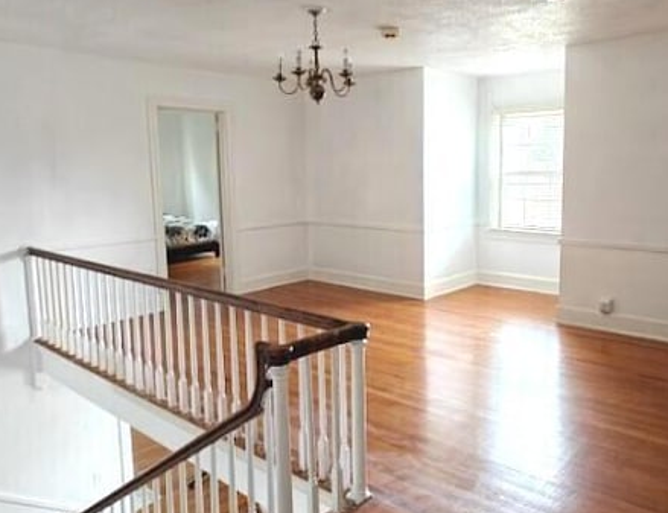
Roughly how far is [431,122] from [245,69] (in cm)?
205

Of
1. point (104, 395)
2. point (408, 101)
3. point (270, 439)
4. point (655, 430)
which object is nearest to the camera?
point (270, 439)

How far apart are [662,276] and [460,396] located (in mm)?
2228

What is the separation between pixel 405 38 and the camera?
4463 mm

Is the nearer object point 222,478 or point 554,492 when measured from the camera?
point 554,492

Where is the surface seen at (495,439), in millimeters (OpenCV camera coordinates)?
(878, 995, 3191)

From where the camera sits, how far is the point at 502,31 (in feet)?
14.1

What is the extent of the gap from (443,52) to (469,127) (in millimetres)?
1733

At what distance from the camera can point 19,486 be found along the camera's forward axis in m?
4.75

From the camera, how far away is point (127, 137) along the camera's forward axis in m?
5.25

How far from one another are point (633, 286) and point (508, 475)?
278 cm

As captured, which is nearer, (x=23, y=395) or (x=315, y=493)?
(x=315, y=493)

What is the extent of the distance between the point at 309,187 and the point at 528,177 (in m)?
2.61

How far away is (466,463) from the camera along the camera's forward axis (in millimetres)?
2938

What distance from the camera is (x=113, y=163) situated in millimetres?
5156

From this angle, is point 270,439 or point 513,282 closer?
point 270,439

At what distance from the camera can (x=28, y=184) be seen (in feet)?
15.1

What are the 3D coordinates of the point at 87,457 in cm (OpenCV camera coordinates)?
(-231, 187, 528)

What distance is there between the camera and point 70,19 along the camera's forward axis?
3.64m

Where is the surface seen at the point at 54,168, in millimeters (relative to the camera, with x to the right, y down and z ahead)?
(-2404, -759, 4738)

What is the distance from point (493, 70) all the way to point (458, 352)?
3343mm

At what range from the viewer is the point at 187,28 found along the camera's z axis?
395cm

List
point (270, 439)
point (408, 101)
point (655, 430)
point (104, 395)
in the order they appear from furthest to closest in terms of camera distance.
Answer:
point (408, 101), point (104, 395), point (655, 430), point (270, 439)
